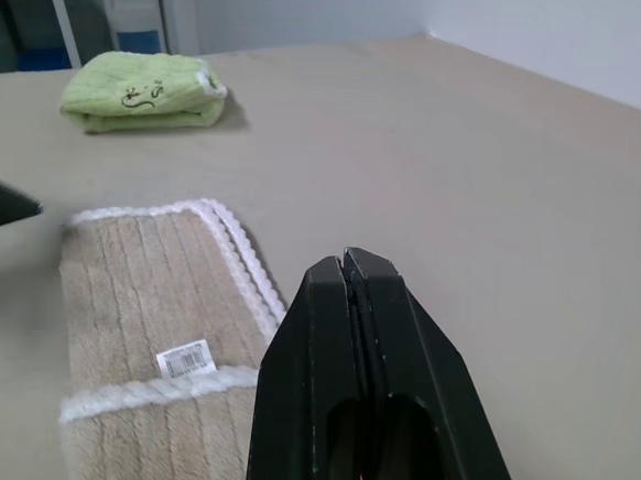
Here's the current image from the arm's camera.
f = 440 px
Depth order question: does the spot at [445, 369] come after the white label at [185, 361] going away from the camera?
No
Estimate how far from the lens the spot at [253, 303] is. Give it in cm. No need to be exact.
25
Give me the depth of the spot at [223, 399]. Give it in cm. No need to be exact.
20
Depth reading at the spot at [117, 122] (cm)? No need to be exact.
45
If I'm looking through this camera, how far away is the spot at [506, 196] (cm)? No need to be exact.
37
